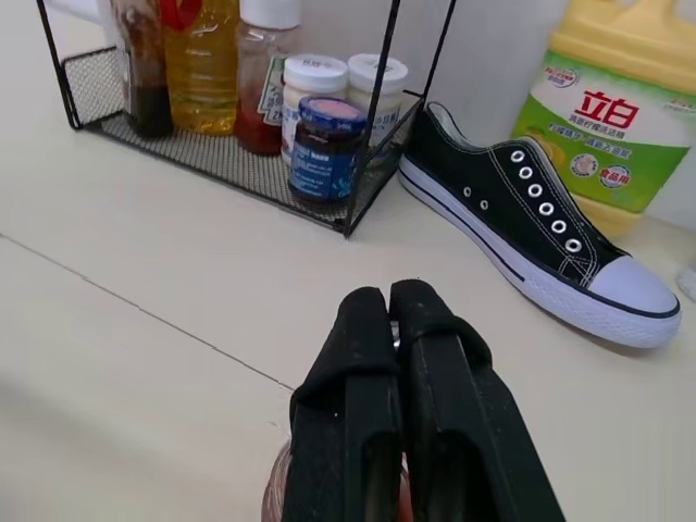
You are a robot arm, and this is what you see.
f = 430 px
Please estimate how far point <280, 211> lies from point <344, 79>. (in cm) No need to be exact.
12 cm
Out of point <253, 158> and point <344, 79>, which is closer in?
point <344, 79>
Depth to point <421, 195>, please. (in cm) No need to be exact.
41 cm
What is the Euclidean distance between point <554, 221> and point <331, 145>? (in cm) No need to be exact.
18 cm
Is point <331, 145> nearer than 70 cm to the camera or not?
yes
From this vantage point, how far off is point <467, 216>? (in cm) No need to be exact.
37 cm
